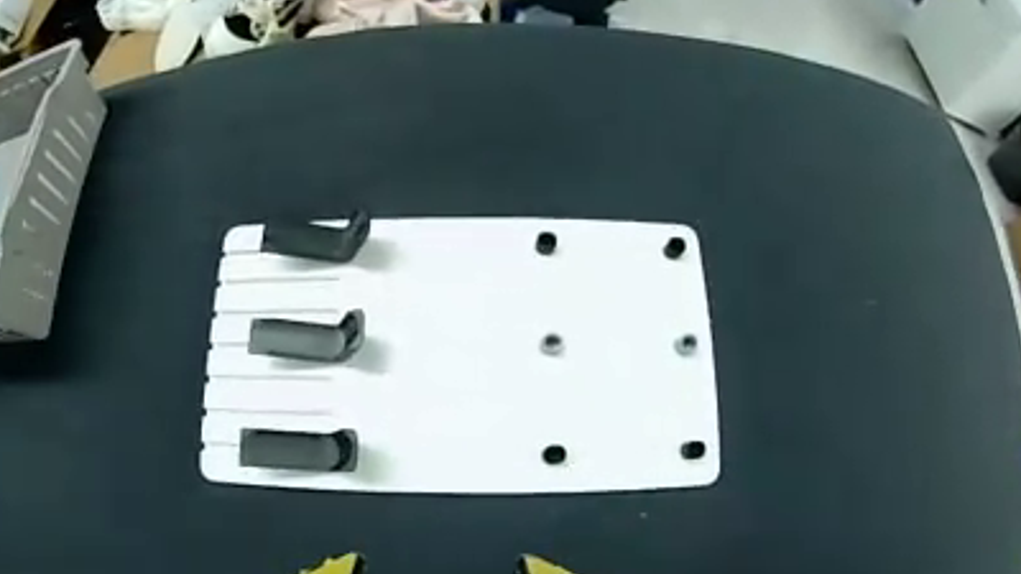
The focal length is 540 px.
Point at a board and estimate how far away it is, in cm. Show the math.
Pixel: (458, 355)
Edge pixels: (460, 218), (460, 493)
Apparent span = 493 − 218 = 275 px
Actual span ≈ 16.0 cm
Depth = focal length × actual span ÷ apparent span = 540 × 16.0 ÷ 275 = 31.4 cm
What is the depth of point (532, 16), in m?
1.006
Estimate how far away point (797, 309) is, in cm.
30.1
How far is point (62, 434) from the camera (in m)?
0.307
